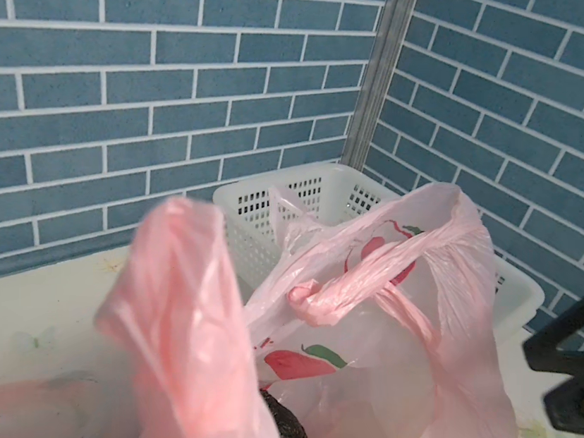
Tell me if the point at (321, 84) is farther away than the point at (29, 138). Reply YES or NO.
YES

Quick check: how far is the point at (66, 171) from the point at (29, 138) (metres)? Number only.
0.059

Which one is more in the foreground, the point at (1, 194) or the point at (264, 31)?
point at (1, 194)

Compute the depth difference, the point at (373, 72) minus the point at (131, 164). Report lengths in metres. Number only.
0.247

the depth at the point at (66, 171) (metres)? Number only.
0.585

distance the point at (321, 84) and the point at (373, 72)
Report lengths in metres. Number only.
0.115

